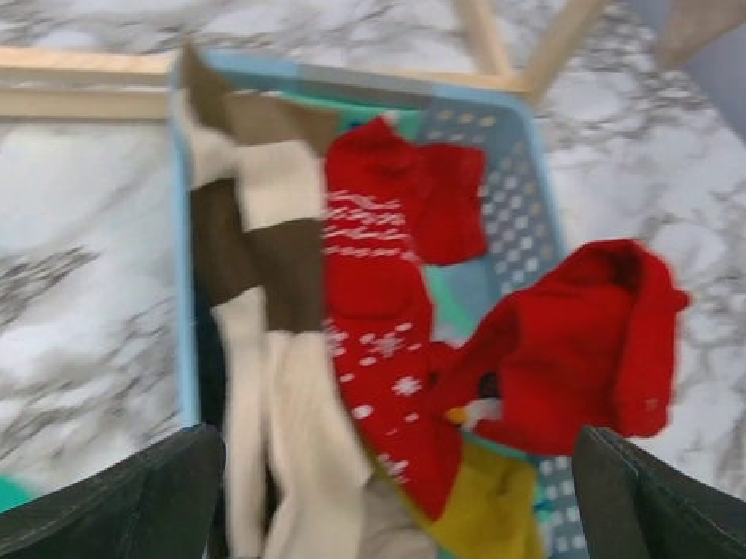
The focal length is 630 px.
Q: If an object sitting exactly at the photo's centre swapped places with the basket seen at <485, 120>, which way would the basket seen at <485, 120> move, left or right?
A: Left
Q: Suppose the picture is shown in a mirror. Does the basket seen at <485, 120> then appear on the left?
A: Yes
